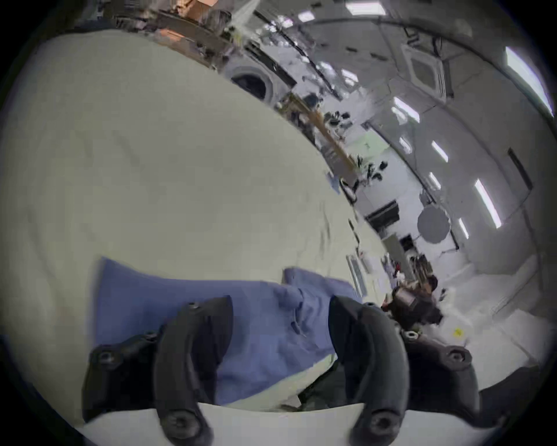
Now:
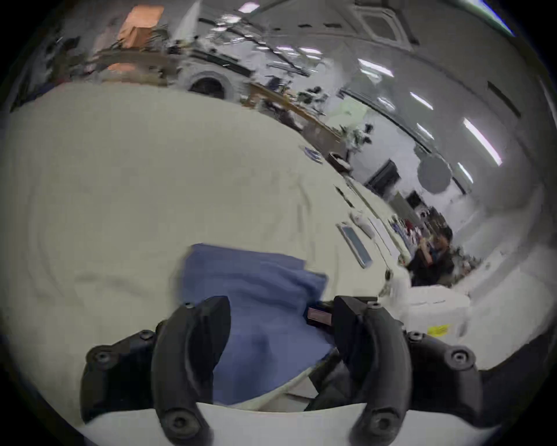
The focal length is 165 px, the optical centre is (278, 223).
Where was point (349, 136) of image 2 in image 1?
[362, 167]
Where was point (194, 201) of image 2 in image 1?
[244, 206]
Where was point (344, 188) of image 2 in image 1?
[354, 221]
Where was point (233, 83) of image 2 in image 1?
[275, 87]
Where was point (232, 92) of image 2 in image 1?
[271, 95]
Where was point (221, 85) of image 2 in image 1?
[264, 86]
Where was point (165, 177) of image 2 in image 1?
[218, 172]
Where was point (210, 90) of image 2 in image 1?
[250, 87]
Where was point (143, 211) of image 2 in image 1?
[196, 203]
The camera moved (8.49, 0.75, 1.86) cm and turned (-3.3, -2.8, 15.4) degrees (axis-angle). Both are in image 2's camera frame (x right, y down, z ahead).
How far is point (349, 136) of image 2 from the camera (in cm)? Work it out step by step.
Match in image 1: (362, 167)
Lens distortion: too large to triangulate
Depth by eye ~ 360.9 cm
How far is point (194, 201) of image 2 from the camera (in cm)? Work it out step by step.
Match in image 1: (244, 206)
Lens distortion: too large to triangulate
Depth by eye ~ 24.0 cm
